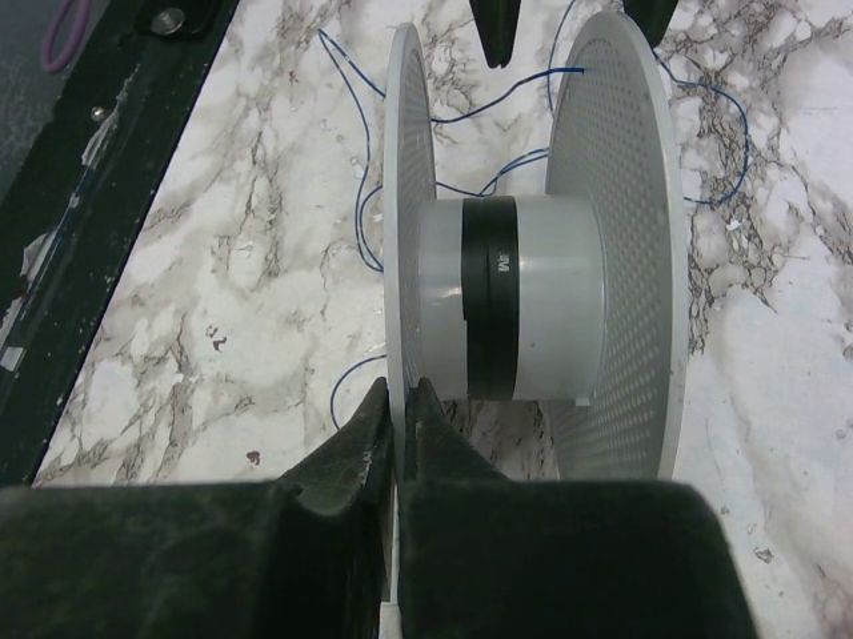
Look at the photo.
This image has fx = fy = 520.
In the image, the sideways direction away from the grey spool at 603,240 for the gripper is left.
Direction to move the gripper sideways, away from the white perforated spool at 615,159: left.
